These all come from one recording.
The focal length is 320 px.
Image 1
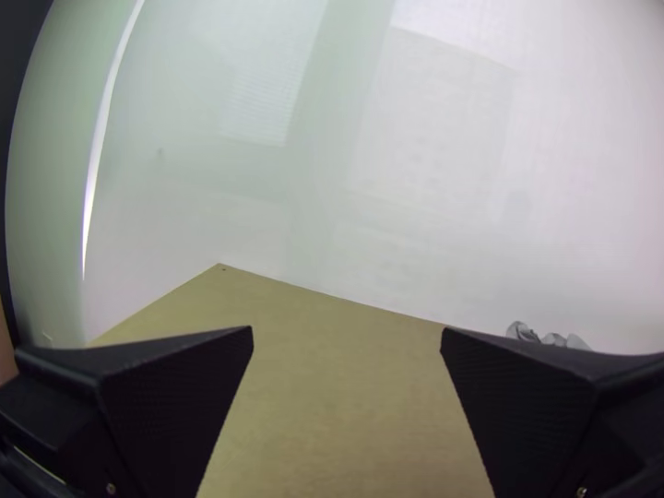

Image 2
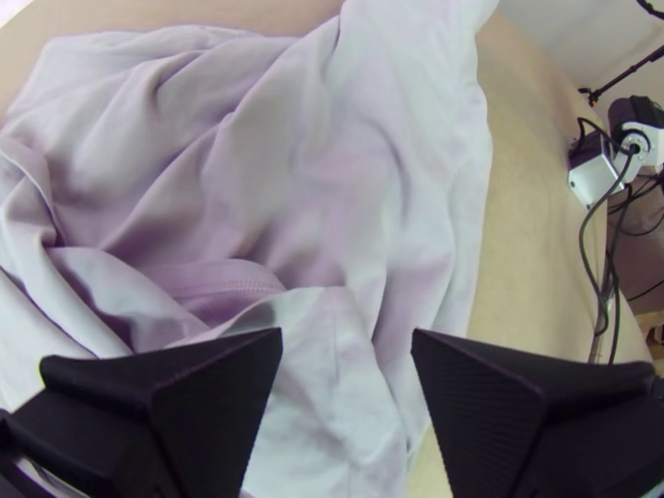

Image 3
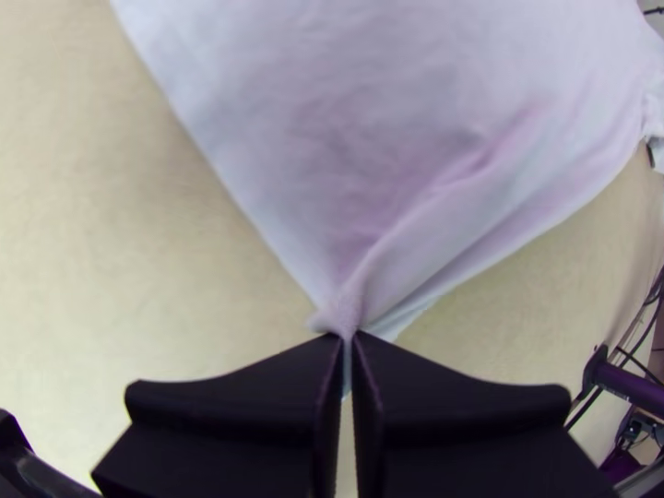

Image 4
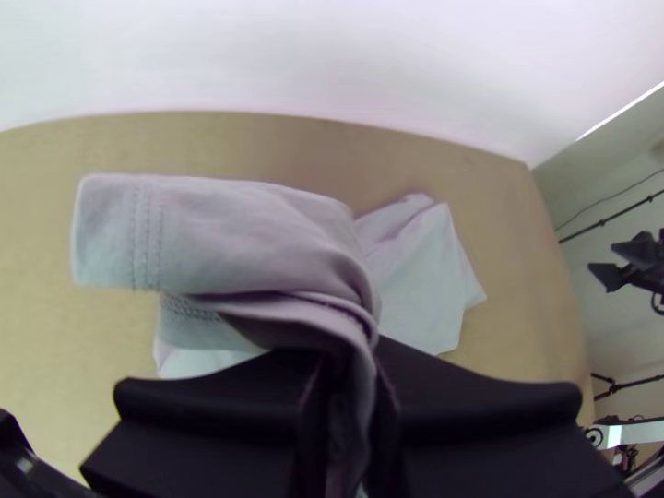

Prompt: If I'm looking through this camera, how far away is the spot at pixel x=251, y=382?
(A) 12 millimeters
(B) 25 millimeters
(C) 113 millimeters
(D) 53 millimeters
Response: D

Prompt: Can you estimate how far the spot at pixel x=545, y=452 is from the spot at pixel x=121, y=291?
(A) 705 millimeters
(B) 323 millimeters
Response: B

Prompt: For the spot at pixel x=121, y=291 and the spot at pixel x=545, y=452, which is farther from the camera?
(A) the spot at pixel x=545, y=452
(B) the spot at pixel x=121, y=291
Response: B

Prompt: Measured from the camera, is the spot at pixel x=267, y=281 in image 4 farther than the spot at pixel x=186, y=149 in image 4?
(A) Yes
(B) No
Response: B

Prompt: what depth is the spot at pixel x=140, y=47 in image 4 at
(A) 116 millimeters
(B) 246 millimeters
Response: B

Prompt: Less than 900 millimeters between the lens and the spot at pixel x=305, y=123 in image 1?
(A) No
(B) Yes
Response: B

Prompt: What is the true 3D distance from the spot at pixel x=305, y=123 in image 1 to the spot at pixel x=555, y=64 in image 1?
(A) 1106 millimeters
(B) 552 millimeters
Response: B

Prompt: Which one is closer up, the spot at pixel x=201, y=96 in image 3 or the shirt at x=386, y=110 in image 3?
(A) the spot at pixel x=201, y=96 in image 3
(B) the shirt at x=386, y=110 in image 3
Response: A

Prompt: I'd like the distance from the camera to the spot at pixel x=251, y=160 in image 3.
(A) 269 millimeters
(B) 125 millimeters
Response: B

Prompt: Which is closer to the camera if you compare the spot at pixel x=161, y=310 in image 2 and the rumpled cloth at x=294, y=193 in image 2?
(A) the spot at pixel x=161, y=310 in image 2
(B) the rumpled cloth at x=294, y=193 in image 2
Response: A

